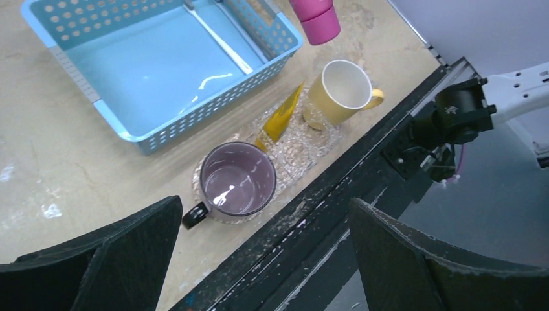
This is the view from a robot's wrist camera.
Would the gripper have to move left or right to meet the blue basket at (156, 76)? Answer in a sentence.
To bring the tool in line with the blue basket, nudge it left.

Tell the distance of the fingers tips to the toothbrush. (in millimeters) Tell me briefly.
The toothbrush sits 377 millimeters from the gripper's fingertips.

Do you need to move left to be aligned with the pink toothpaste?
no

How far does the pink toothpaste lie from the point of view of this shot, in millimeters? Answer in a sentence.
The estimated depth of the pink toothpaste from the camera is 219 millimeters.

